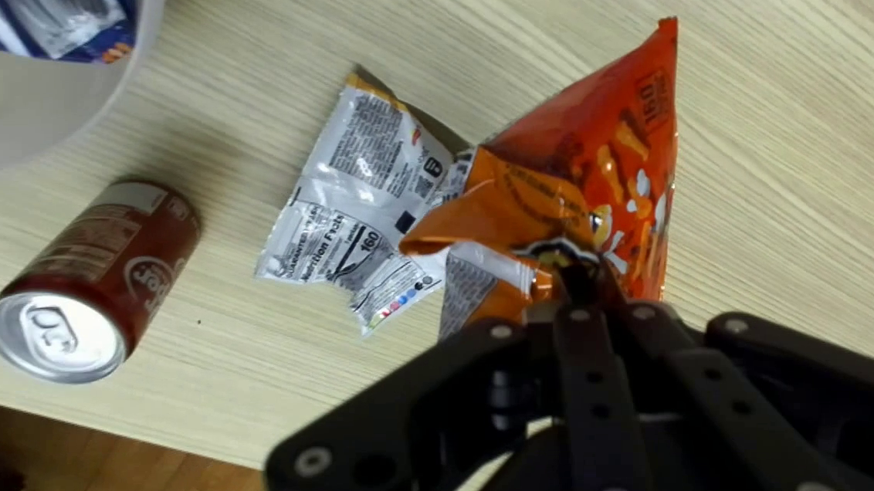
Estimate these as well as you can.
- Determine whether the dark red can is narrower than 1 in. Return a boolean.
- False
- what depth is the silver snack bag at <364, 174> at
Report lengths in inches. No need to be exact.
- 12 in
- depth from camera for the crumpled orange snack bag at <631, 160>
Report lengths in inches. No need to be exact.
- 6 in
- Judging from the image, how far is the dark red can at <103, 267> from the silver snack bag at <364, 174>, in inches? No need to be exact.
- 5 in
